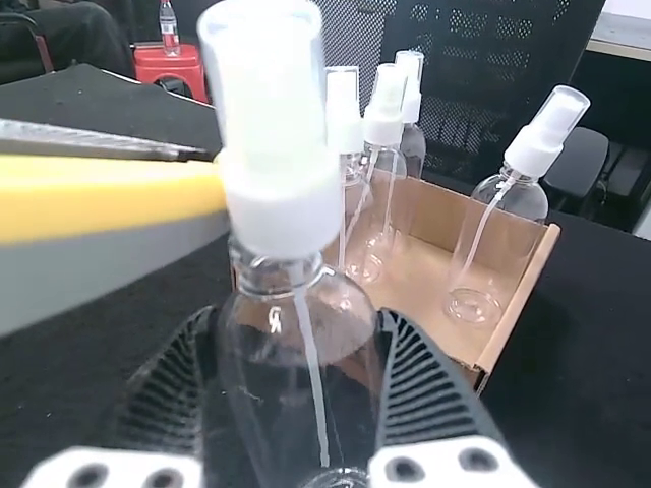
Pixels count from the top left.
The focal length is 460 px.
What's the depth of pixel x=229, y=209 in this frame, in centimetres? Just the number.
9.4
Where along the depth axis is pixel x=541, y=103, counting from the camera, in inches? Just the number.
21.2
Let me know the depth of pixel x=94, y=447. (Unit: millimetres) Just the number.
79
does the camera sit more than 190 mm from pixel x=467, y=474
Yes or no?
No
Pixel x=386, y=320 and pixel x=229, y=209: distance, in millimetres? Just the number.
53
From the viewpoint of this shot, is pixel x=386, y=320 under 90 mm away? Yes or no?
No
